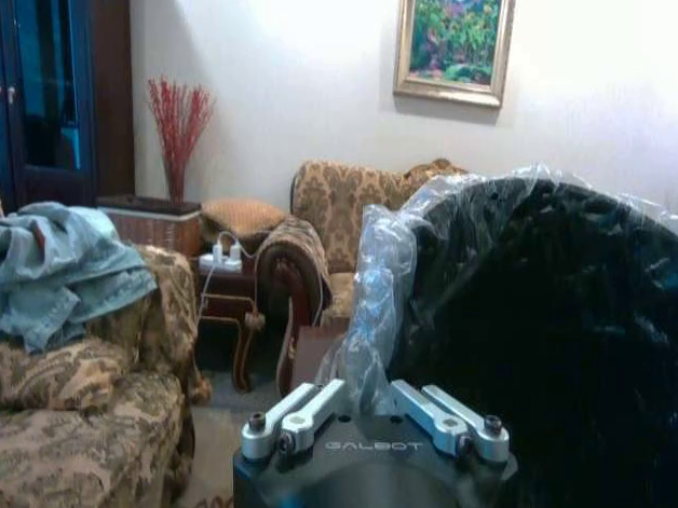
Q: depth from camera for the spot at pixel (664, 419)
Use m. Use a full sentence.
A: The spot at pixel (664, 419) sits 0.212 m from the camera.
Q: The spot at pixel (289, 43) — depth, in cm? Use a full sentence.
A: The camera is separated from the spot at pixel (289, 43) by 242.5 cm.
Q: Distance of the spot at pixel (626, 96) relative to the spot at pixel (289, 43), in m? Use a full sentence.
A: The distance of the spot at pixel (289, 43) from the spot at pixel (626, 96) is about 2.507 m.
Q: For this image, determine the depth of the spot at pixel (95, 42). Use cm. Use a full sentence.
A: The z-distance from the camera to the spot at pixel (95, 42) is 203.4 cm.
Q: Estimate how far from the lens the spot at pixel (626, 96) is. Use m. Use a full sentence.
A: In this image, the depth of the spot at pixel (626, 96) is roughly 2.573 m.
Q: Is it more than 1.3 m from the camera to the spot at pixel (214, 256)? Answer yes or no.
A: Yes.
